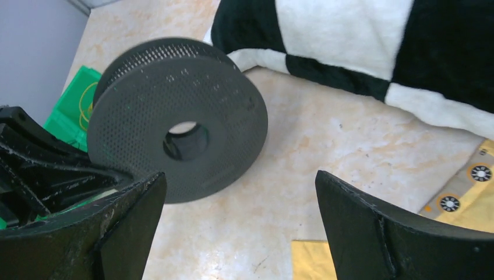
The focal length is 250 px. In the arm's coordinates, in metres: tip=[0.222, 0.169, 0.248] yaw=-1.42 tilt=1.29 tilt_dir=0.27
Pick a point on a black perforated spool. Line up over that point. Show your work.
Black perforated spool: at (170, 91)
Where the gripper would land: (310, 217)
Gap right in the picture ~ -0.086 m
Gap up in the picture ~ 0.098 m
Picture right, in the arm's axes = (cos(yaw), sin(yaw)) = (cos(-1.42), sin(-1.42)) = (0.150, -0.989)
Picture up, in the arm's axes = (-sin(yaw), cos(yaw)) = (0.989, 0.150)
Move = gap right * picture right + gap up * picture up = -0.086 * (0.150, -0.989) + 0.098 * (0.989, 0.150) = (0.084, 0.100) m
Target = tip + move = (0.222, 0.169) + (0.084, 0.100) = (0.306, 0.269) m
Length of the move = sqrt(0.084**2 + 0.100**2) = 0.131 m
Lined up before the move (within 0.02 m)? 0.131 >= 0.02, so no
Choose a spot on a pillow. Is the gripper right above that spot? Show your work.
Pillow: at (402, 52)
Where the gripper would land: (310, 217)
Gap right in the picture ~ 0.129 m
Gap up in the picture ~ 0.141 m
Picture right, in the arm's axes = (cos(yaw), sin(yaw)) = (cos(-1.42), sin(-1.42)) = (0.150, -0.989)
Picture up, in the arm's axes = (-sin(yaw), cos(yaw)) = (0.989, 0.150)
Move = gap right * picture right + gap up * picture up = 0.129 * (0.150, -0.989) + 0.141 * (0.989, 0.150) = (0.159, -0.106) m
Target = tip + move = (0.222, 0.169) + (0.159, -0.106) = (0.381, 0.063) m
Length of the move = sqrt(0.159**2 + (-0.106)**2) = 0.191 m
Lined up (within 0.02 m)? 0.191 >= 0.02, so no
